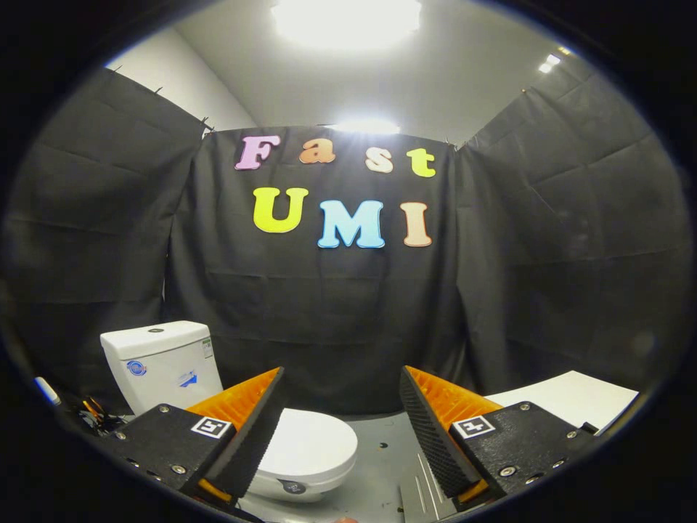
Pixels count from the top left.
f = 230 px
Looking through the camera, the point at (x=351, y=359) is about 118 cm away.
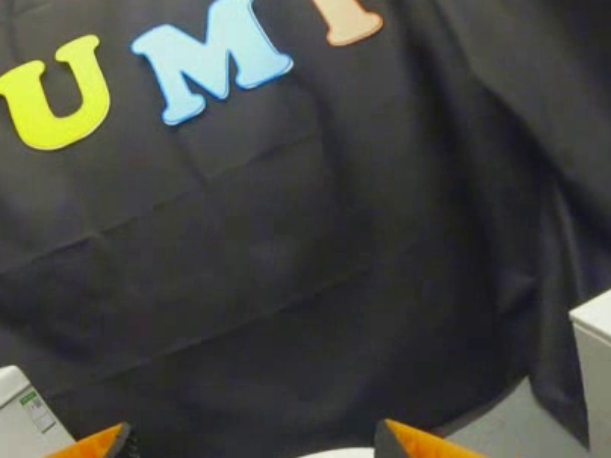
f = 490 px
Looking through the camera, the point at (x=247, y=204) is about 122 cm away.
